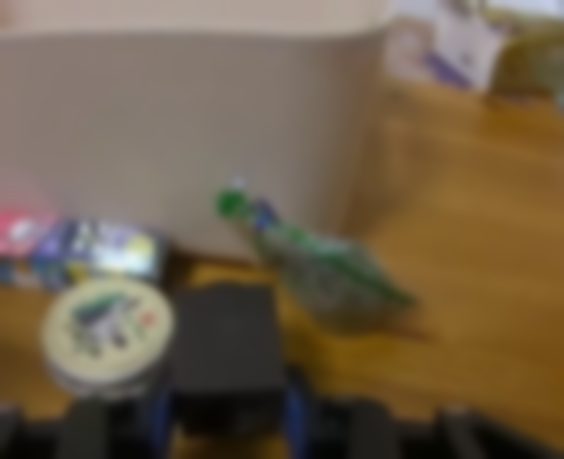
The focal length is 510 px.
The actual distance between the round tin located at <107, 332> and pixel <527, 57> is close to 41 cm.
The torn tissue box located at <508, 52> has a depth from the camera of 39 cm.
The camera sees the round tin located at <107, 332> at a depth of 18 cm.
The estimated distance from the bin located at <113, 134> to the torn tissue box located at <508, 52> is 35 cm.
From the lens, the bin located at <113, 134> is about 18 cm away.
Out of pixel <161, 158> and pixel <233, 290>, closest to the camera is pixel <233, 290>.
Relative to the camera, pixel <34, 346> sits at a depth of 20 cm.
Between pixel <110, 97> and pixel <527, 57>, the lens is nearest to pixel <110, 97>.
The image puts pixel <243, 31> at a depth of 15 cm.
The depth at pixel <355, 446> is 8 cm.
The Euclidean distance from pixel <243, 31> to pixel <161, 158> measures 6 cm.
